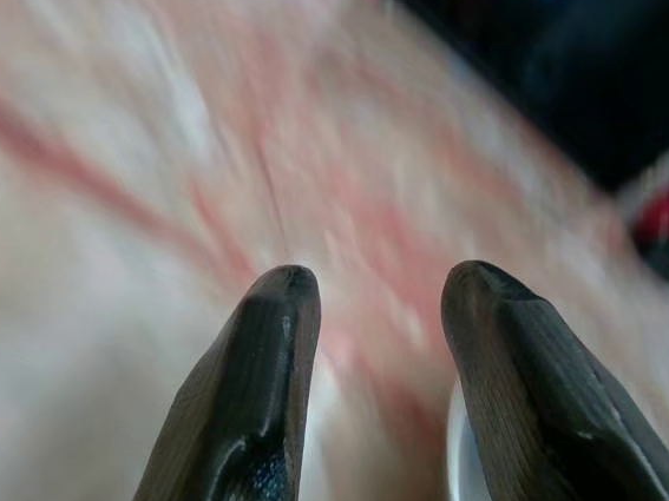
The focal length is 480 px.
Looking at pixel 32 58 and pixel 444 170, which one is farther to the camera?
pixel 444 170

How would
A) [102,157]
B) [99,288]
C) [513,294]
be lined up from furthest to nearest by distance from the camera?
[102,157]
[99,288]
[513,294]

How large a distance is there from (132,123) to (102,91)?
0.021 meters

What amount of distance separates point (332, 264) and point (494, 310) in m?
0.173

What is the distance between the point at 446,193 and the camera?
0.400m

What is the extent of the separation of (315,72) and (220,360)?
0.366 meters

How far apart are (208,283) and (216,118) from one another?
114 mm

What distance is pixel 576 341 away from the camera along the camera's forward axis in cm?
6.7

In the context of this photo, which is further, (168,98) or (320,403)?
(168,98)

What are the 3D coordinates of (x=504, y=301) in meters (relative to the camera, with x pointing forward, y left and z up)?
(0.076, -0.027, -0.008)

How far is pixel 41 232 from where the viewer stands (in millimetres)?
162

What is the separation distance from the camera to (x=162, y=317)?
16.9cm

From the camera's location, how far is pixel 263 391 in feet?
0.199

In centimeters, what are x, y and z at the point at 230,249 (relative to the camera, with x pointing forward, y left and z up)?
(21.1, 4.5, 0.0)

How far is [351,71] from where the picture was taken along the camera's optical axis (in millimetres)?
447

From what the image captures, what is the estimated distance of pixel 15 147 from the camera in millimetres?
178

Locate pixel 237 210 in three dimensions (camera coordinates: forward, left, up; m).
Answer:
(0.229, 0.046, 0.019)

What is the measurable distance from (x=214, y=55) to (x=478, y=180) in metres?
0.282

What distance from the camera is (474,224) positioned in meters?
0.398

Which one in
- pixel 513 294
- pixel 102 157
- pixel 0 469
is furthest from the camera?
pixel 102 157

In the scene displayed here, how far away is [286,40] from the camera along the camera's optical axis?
398 mm

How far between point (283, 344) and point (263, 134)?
0.234 meters

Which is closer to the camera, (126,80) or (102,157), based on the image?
(102,157)
